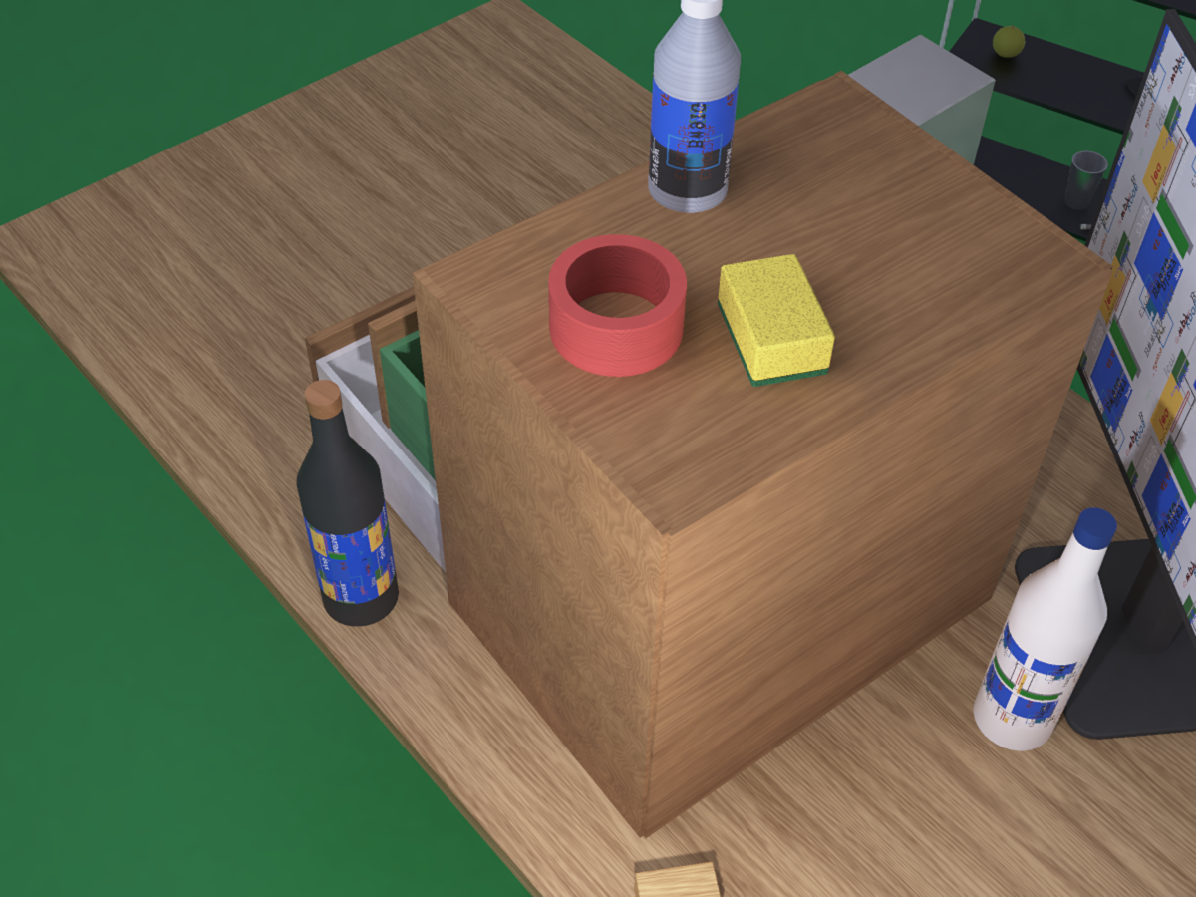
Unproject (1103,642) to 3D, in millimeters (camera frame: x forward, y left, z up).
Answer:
(1472, -495, -190)

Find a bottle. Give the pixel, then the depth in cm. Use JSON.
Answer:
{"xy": [345, 516], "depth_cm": 135.1}

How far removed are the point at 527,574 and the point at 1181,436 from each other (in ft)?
1.93

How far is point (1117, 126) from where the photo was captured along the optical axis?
113.57 inches

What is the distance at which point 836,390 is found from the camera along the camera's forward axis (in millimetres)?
1089

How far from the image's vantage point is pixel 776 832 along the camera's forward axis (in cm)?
134.9

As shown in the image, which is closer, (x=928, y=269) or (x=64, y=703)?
(x=928, y=269)

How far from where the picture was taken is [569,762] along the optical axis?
4.564 ft

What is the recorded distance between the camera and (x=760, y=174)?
1.24 m

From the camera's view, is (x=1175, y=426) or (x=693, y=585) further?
(x=1175, y=426)

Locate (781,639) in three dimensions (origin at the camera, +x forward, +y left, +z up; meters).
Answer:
(1.239, -0.152, -0.157)

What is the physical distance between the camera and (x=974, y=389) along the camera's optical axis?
1155 millimetres

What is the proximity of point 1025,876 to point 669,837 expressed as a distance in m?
0.32

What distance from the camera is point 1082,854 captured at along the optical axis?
4.393 ft

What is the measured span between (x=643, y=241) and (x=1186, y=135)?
1.652ft

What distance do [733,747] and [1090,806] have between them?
1.104ft

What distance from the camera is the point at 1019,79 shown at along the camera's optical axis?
9.769ft

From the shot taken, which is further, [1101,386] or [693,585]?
[1101,386]
